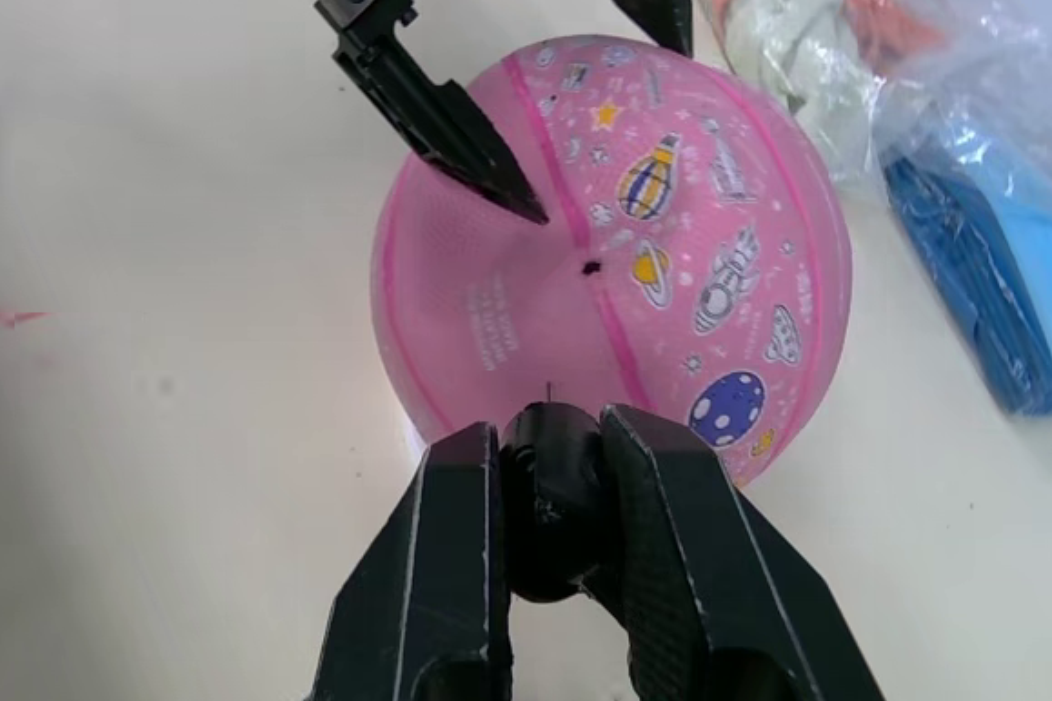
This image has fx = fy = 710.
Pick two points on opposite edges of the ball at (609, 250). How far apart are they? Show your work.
Actual size: about 14.9 cm
Edge pixels: (380, 220), (848, 283)
Size in pixels = sqrt((848 - 380)^2 + (283 - 220)^2) = 472 px
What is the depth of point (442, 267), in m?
0.214
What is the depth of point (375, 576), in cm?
6.7
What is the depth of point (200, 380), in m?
0.294
